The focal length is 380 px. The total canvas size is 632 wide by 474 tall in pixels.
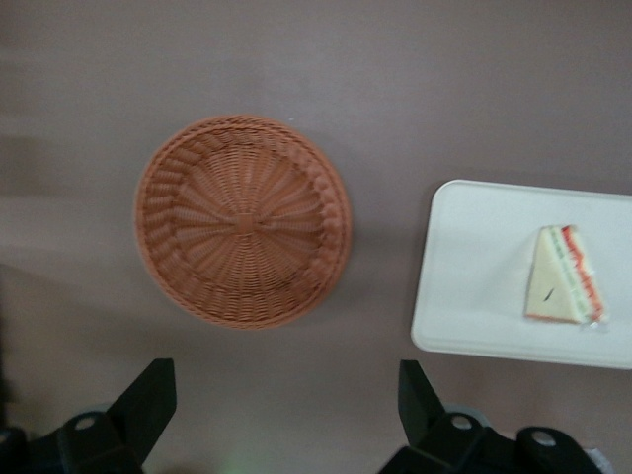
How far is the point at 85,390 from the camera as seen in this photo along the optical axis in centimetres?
63.9

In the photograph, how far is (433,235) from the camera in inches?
22.03

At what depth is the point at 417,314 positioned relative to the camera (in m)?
0.588

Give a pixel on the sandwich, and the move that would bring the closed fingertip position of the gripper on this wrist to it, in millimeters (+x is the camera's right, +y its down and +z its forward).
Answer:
(565,276), offset (375, -3, 397)

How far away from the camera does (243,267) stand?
56.8 cm

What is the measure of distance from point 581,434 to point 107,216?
83.4 centimetres

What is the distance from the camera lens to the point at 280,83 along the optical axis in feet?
1.706

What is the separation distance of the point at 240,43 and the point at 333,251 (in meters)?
0.305

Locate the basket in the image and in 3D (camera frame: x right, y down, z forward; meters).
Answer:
[244,220], at (-0.107, -0.031, 0.551)

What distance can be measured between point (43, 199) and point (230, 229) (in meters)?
0.285

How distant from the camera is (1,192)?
1.853 feet

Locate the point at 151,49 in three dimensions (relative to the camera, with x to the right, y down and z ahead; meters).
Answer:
(-0.226, -0.260, 0.515)

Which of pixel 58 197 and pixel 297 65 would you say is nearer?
pixel 297 65

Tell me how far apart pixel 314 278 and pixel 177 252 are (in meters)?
0.205

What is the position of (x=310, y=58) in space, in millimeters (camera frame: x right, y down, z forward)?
(-11, -246, 512)

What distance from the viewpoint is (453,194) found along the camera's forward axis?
0.545 meters

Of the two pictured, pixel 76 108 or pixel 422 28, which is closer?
pixel 422 28

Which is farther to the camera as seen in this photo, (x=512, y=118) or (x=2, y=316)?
(x=2, y=316)

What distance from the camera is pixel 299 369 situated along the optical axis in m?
0.619
